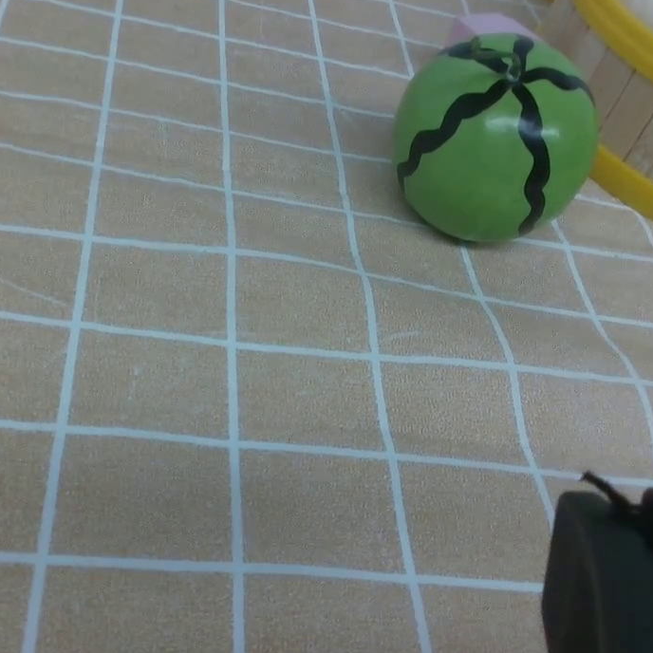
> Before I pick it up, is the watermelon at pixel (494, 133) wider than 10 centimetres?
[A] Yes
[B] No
[B] No
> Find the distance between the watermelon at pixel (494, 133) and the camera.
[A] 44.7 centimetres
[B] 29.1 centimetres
[B] 29.1 centimetres
